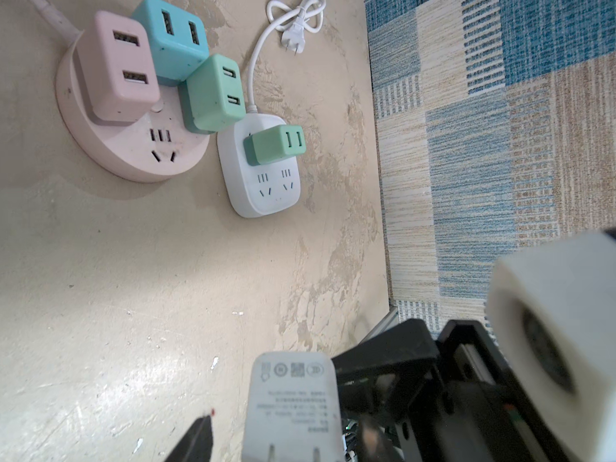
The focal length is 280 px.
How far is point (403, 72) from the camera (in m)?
0.649
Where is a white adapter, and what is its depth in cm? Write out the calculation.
Pixel: (293, 454)
Edge pixels: (245, 425), (341, 425)
Span in pixels = 341 - 245 = 96 px
True span ≈ 3.1 cm
Depth = focal length * true span / span in pixels = 280 * 3.1 / 96 = 9.0 cm
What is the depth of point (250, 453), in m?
0.085
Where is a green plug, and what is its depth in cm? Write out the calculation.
Pixel: (279, 142)
Edge pixels: (245, 152), (303, 135)
Span in pixels = sqrt((303 - 245)^2 + (152 - 135)^2) = 60 px
True span ≈ 5.8 cm
Depth = focal length * true span / span in pixels = 280 * 5.8 / 60 = 27.1 cm
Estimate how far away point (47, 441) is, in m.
0.171
